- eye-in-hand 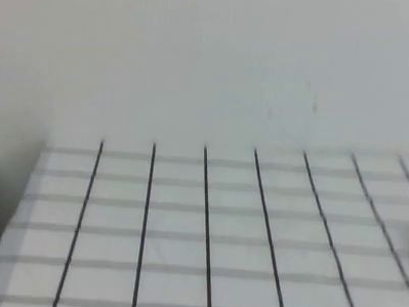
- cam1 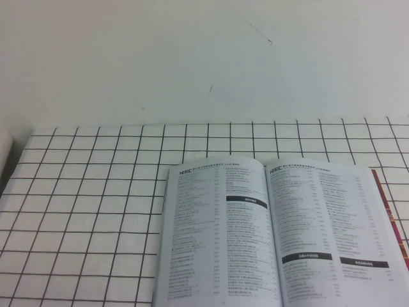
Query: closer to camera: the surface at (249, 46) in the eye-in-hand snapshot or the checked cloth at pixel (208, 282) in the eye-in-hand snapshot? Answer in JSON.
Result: {"answer": "checked cloth at pixel (208, 282) in the eye-in-hand snapshot"}
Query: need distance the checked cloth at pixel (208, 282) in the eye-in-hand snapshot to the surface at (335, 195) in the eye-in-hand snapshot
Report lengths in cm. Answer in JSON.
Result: {"answer_cm": 18.1}
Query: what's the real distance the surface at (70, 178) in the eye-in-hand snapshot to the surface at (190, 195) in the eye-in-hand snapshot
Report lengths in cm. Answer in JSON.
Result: {"answer_cm": 10.5}
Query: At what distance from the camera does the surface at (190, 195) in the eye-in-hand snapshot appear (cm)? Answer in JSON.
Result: {"answer_cm": 53.7}
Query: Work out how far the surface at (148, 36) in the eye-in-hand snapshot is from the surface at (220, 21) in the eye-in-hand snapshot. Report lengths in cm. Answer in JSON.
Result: {"answer_cm": 6.5}
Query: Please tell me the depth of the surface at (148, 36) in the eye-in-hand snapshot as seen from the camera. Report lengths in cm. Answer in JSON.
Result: {"answer_cm": 56.0}
